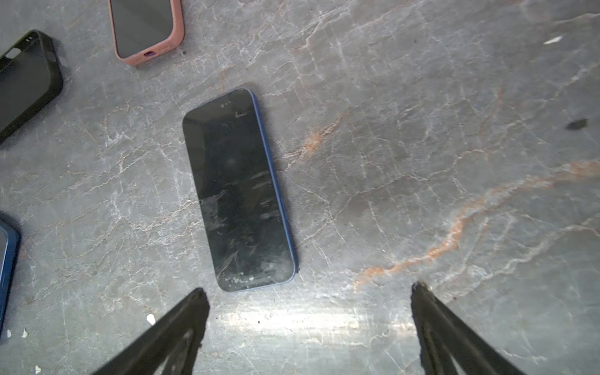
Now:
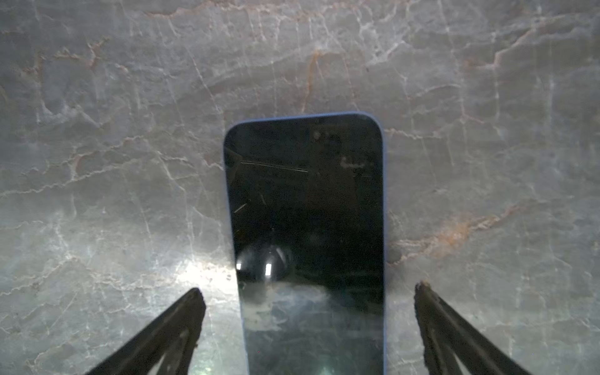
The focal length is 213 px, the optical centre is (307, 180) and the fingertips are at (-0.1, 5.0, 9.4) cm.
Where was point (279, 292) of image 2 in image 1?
[220, 200]
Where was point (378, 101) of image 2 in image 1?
[255, 82]
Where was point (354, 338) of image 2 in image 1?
[266, 218]
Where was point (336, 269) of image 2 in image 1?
[246, 176]
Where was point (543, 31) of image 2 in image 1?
[326, 20]
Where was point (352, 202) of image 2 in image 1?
[245, 135]
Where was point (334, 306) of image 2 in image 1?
[250, 199]
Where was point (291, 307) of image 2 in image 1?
[227, 208]
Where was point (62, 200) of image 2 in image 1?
[116, 185]
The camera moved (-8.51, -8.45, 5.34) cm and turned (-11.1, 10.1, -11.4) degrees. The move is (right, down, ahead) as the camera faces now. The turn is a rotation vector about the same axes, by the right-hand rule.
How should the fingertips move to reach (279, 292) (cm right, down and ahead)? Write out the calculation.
In image 1: (220, 200)
Lens distortion: small
With the camera's turn undone = (220, 200) rotated by (11.1, -10.1, 11.4) degrees = (173, 135)
Parallax in y = 135 − 292 = -157 px
Pixels from centre = 135 − 180 = -45 px
Depth = (focal length × move down − pixels from centre × move ahead) ÷ parallax = (213 × (-8.45) − (-45) × 5.34) ÷ (-157) = (-1799.85 − (-240.3)) ÷ (-157) = -1559.55 ÷ (-157) = 9.9 cm
Right of the camera ≈ -1.3 cm
Down from the camera ≈ 4.9 cm
From the fingertips = (right, down, depth) − fingertips = (-1.3, 4.9, 9.9) − (-0.1, 5.0, 9.4) = (-1.2, -0.1, 0.5) cm
Is that point where the fingertips would close? maybe
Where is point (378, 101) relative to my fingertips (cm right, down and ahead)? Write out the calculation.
In image 1: (255, 82)
Lens distortion: small
With the camera's turn undone = (255, 82) rotated by (11.1, -10.1, 11.4) degrees = (233, 4)
Parallax in x = 233 − 378 = -145 px
Pixels from centre = 233 − 307 = -74 px
Depth = (focal length × move right − pixels from centre × move ahead) ÷ parallax = (213 × (-8.51) − (-74) × 5.34) ÷ (-145) = (-1812.63 − (-395.16)) ÷ (-145) = -1417.47 ÷ (-145) = 9.8 cm
Right of the camera ≈ 3.2 cm
Down from the camera ≈ -3.4 cm
From the fingertips = (right, down, depth) − fingertips = (3.2, -3.4, 9.8) − (-0.1, 5.0, 9.4) = (3.3, -8.4, 0.4) cm
Is that point where the fingertips would close? no
